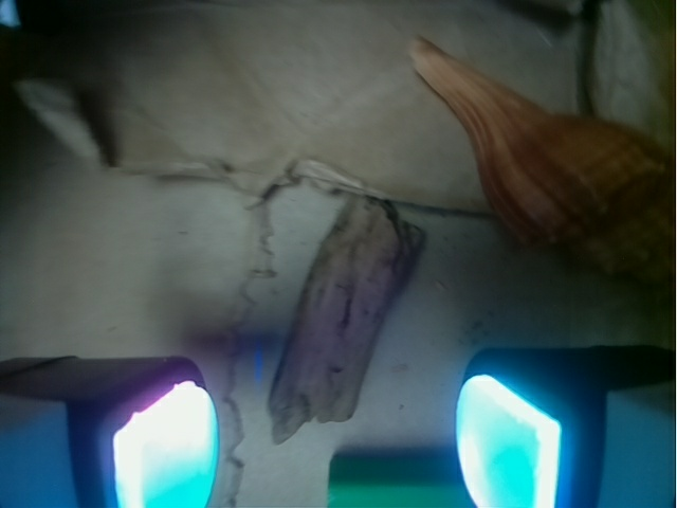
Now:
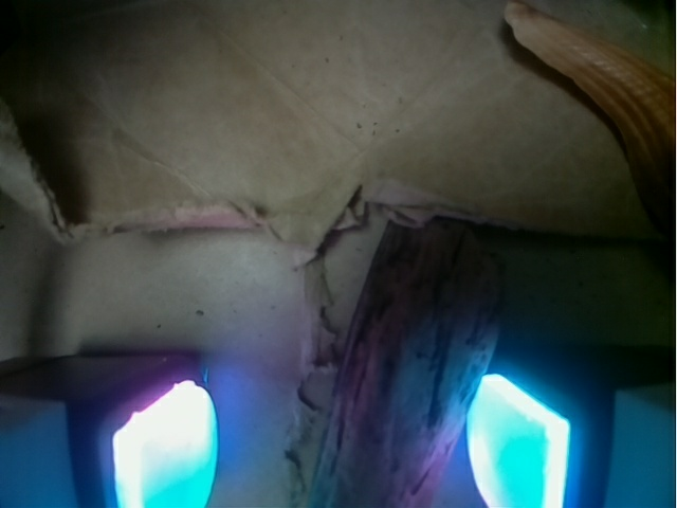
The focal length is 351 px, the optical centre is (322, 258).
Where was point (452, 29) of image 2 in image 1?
[380, 48]
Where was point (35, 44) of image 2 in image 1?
[81, 32]
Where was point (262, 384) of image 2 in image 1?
[221, 282]
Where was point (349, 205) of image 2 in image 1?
[287, 170]
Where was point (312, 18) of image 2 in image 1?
[280, 31]
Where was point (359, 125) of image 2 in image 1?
[303, 114]
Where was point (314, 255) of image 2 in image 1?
[260, 200]
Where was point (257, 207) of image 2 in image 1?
[226, 166]
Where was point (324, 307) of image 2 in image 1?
[265, 236]
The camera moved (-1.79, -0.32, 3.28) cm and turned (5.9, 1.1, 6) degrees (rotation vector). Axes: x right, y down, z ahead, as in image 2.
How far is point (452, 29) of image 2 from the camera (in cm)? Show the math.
In image 1: (380, 48)
Lens distortion: too large to triangulate
Depth ≈ 6.8 cm
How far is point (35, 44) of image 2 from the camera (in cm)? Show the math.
In image 1: (81, 32)
Lens distortion: too large to triangulate
Depth ≈ 6.7 cm
